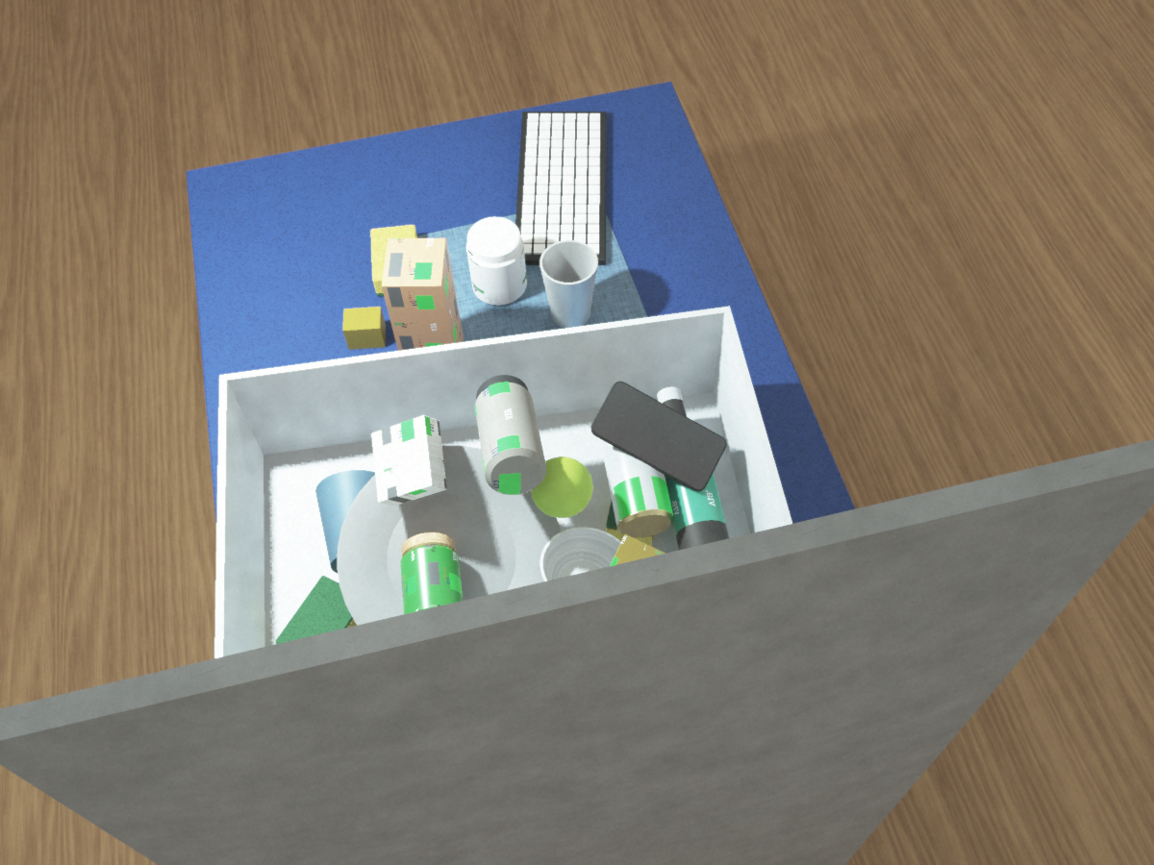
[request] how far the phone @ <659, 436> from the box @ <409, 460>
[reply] around 29 centimeters
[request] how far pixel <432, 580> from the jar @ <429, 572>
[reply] around 1 centimeter
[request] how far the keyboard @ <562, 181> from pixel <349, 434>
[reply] around 52 centimeters
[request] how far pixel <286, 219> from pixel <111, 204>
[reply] around 126 centimeters
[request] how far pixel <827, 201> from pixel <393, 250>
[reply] around 157 centimeters
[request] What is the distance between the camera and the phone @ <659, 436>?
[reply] around 131 centimeters
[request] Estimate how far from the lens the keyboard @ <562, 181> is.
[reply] around 167 centimeters
